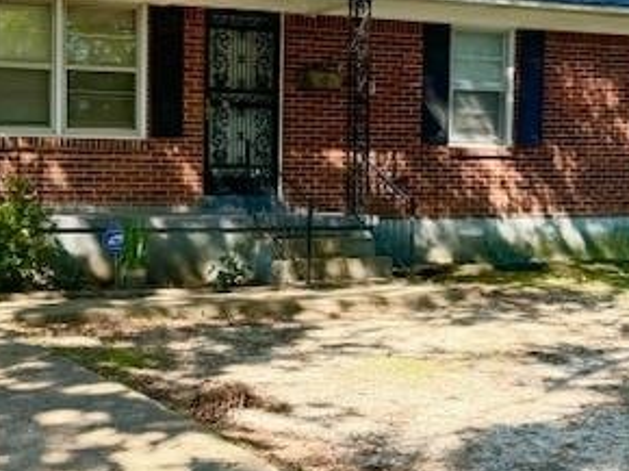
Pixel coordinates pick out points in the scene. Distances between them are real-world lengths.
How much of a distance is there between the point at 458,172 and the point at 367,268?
260cm

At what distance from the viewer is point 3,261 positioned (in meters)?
9.44

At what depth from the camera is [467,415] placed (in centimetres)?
598

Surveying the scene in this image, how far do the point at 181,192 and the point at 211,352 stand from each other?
176 inches

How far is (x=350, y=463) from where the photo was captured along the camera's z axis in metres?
4.95

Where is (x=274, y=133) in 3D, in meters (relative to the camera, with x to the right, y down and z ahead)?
(-0.46, -1.15, 12.51)

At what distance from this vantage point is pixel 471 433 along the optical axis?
18.4ft

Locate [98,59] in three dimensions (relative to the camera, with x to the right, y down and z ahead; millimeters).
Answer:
(-2276, -1861, 11456)

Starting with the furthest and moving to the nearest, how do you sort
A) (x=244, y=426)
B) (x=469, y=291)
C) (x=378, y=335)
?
(x=469, y=291) > (x=378, y=335) > (x=244, y=426)

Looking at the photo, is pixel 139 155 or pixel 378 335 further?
pixel 139 155

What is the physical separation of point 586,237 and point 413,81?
325cm

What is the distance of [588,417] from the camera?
19.7 ft

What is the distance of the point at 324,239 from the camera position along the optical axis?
1152cm

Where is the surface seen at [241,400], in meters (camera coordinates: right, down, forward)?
(-0.40, 0.91, 6.05)

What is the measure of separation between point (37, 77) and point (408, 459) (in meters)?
7.37

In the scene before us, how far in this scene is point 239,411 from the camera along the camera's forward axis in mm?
5827

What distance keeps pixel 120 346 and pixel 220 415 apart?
2.13 m

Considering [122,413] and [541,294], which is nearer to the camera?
[122,413]

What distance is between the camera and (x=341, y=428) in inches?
220

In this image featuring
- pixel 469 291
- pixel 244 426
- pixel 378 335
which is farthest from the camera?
pixel 469 291

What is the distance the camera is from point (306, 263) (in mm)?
11315

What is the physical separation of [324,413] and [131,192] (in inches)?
241

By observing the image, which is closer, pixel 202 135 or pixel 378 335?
pixel 378 335
